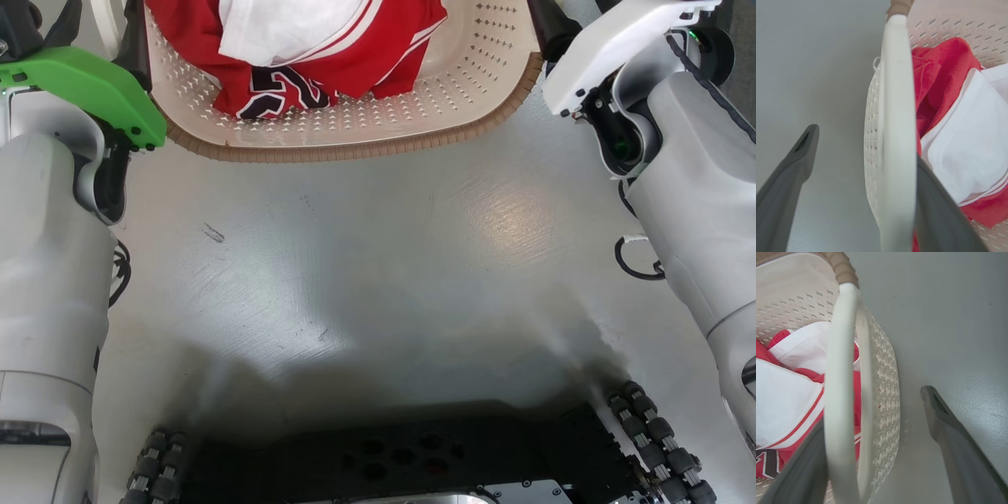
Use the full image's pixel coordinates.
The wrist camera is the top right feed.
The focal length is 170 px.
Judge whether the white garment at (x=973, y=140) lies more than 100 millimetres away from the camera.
yes
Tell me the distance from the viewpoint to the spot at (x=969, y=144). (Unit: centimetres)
The spot at (x=969, y=144) sits about 15.6 centimetres away.
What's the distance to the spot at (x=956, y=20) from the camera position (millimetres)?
Depth: 152 millimetres.
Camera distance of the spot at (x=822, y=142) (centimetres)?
20.4 centimetres, roughly.
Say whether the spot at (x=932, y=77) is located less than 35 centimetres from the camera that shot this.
yes
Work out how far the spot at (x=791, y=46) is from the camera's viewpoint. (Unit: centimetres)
The camera is 19.7 centimetres from the spot at (x=791, y=46).
